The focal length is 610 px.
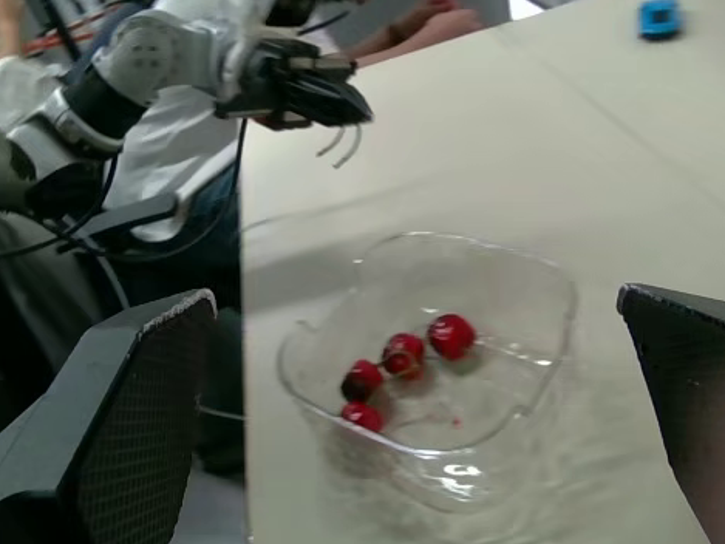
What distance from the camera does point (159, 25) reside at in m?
0.427

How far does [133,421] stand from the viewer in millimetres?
69

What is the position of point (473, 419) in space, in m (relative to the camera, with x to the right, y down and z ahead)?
(0.068, 0.090, 0.372)

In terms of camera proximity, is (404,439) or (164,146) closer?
(404,439)

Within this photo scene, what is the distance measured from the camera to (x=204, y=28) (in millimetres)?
444

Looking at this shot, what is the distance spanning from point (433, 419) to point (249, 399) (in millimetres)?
134

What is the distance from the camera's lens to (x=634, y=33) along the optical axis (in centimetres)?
71.8

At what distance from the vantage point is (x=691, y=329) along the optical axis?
82mm

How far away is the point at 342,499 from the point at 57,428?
31.6 cm

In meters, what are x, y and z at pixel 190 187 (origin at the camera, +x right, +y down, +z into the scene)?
(-0.287, -0.142, 1.011)

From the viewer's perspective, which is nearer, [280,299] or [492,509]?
[492,509]

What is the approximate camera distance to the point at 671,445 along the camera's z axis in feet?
0.289

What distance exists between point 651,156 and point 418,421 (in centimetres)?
32.7

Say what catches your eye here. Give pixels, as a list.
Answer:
- bare stem (357, 144)

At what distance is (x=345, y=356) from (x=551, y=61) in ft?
1.603

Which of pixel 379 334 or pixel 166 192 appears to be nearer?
pixel 379 334

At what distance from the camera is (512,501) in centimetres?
32.9

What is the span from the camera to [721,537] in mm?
77
